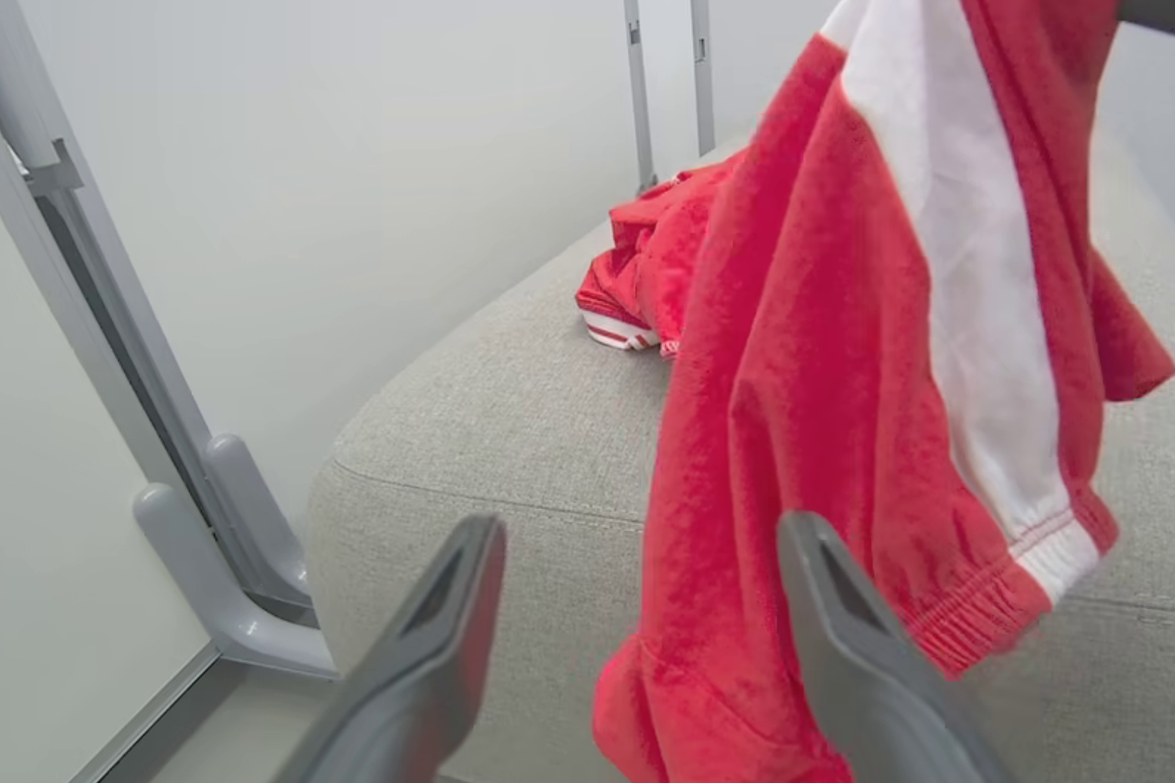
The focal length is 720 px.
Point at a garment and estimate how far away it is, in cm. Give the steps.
Position in the image: (920, 336)
Edge pixels: (673, 379), (1091, 476)
Apparent span = √((1091 - 673)² + (476 - 379)²) = 429 px
True span ≈ 10.4 cm
Depth = focal length · true span / apparent span = 720 · 10.4 / 429 = 17.5 cm
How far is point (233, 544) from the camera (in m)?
0.675
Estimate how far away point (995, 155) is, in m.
0.146
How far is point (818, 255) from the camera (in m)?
0.163
